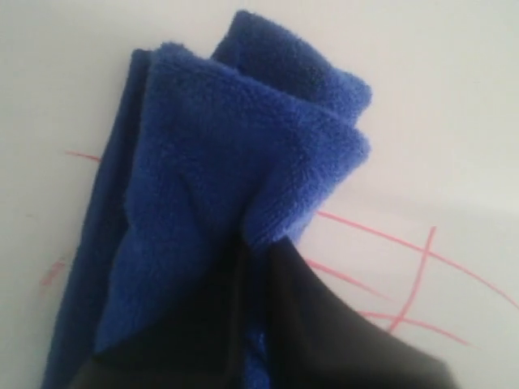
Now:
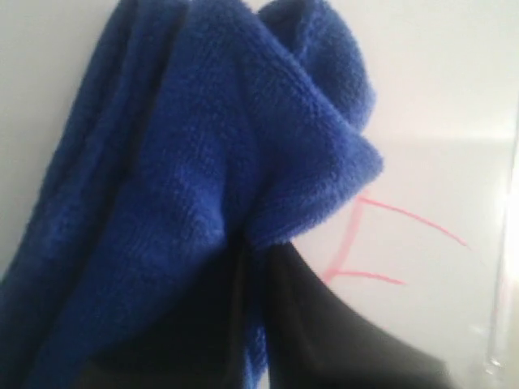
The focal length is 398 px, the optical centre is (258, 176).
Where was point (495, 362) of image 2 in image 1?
out of view
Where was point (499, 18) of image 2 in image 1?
out of view
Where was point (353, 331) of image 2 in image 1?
on the gripper
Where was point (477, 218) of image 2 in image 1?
out of view
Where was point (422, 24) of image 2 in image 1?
[504, 120]
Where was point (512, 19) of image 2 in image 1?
out of view
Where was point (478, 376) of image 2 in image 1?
out of view
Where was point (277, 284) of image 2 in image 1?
on the gripper
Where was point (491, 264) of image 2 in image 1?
out of view
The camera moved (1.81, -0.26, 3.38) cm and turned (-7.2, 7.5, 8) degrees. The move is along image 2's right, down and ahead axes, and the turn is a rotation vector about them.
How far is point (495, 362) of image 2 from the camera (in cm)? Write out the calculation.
Match in image 1: out of view, so can't triangulate
Estimated depth ≈ 24.4 cm
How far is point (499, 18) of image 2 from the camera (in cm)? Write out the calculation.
Match in image 1: out of view, so can't triangulate
Estimated depth ≈ 22.0 cm
